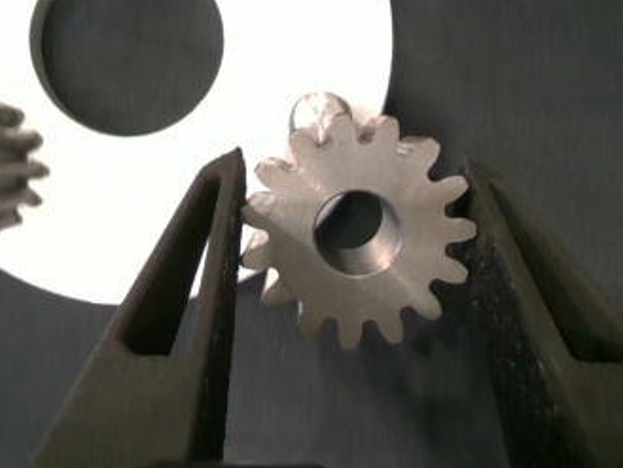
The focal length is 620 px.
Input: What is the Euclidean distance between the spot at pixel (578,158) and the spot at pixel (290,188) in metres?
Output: Approximately 0.104 meters
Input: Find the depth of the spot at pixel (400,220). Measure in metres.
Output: Approximately 0.110 meters
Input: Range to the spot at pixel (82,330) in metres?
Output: Approximately 0.174 meters
